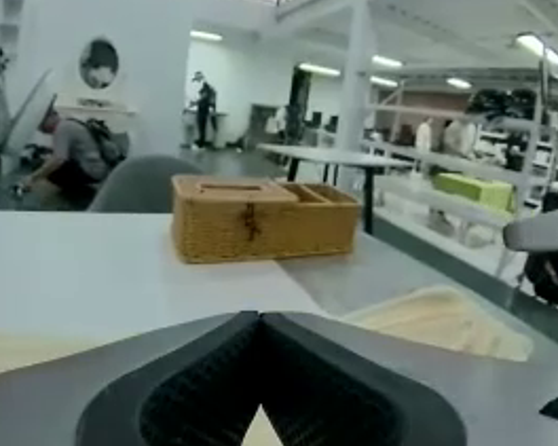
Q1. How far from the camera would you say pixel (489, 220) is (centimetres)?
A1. ~261.3 centimetres

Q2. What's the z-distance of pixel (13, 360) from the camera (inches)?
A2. ~8.9 inches

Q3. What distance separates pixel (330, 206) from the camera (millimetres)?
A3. ~508 millimetres

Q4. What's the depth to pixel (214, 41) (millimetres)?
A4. ~5169 millimetres

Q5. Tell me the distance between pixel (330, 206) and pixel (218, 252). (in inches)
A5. ~7.4 inches

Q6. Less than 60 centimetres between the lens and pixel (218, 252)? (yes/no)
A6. Yes

